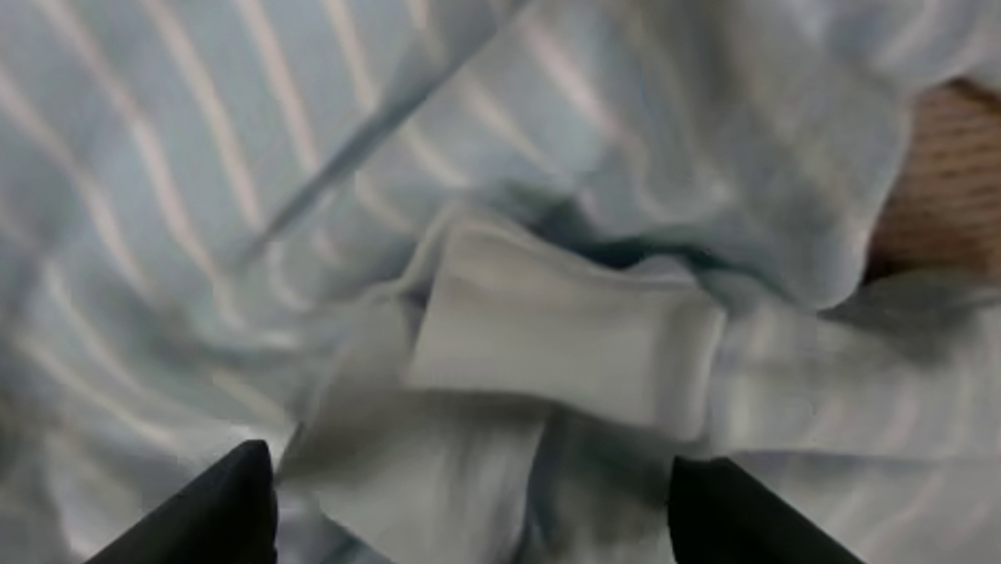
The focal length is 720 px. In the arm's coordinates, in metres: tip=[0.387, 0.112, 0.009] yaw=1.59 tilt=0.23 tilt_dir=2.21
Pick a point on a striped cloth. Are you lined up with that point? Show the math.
Striped cloth: pixel (598, 23)
Going straight down, the gripper lands at: (486, 469)
Gap right in the picture ≈ 0.014 m
Gap up in the picture ≈ 0.057 m
Picture right, in the arm's axes = (cos(yaw), sin(yaw)) = (cos(1.59), sin(1.59)) = (-0.019, 1.000)
Picture up, in the arm's axes = (-sin(yaw), cos(yaw)) = (-1.000, -0.019)
Move = gap right × picture right + gap up × picture up = 0.014 × (-0.019, 1.000) + 0.057 × (-1.000, -0.019) = (-0.057, 0.013) m
Goal = tip + move = (0.387, 0.112) + (-0.057, 0.013) = (0.330, 0.125) m
Length of the move = √((-0.057)² + 0.013²) = 0.058 m
Lined up (within 0.02 m)? 0.058 ≥ 0.02, so no
